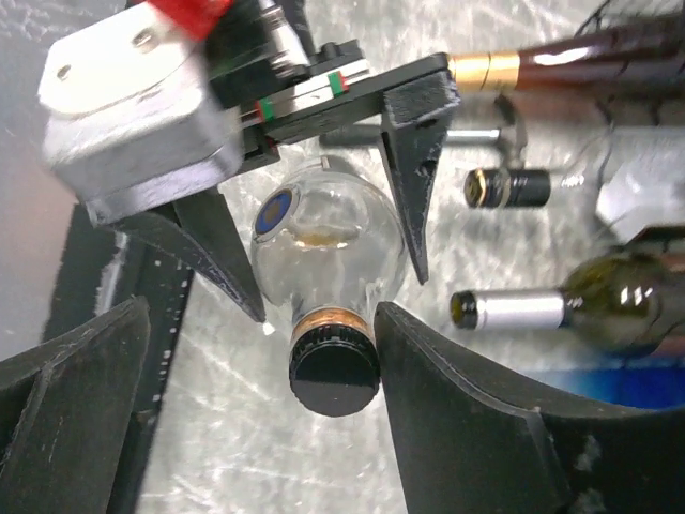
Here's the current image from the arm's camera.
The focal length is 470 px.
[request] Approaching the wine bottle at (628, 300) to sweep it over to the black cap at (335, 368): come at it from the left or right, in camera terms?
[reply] right
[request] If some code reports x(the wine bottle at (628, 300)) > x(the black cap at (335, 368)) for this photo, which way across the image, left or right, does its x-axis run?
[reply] right
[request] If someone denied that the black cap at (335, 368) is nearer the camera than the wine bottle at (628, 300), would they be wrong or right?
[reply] wrong
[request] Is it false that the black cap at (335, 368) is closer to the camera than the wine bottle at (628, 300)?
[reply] no
